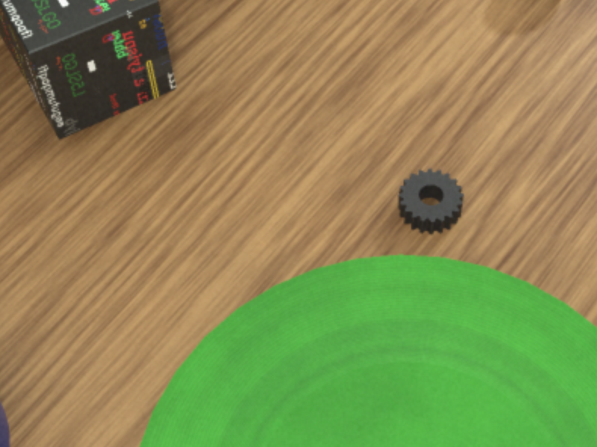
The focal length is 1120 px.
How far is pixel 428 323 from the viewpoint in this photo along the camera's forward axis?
1.683 ft

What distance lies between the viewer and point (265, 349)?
50.7cm

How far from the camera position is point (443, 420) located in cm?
49.3

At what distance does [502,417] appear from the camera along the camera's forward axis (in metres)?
0.493

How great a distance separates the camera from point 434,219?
541mm

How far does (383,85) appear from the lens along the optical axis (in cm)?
60.3

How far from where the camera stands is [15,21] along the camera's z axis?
0.544m
